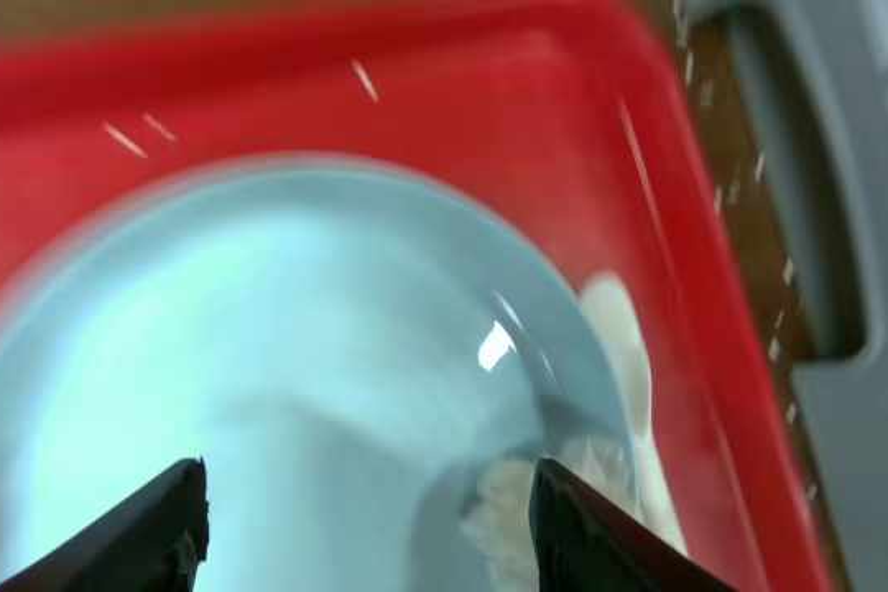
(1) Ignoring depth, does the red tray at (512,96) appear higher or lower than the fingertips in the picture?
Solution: higher
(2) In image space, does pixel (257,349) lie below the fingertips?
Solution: no
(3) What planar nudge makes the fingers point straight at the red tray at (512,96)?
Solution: right by 51 millimetres; up by 53 millimetres
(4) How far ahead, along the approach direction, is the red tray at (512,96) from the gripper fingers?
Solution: 137 millimetres
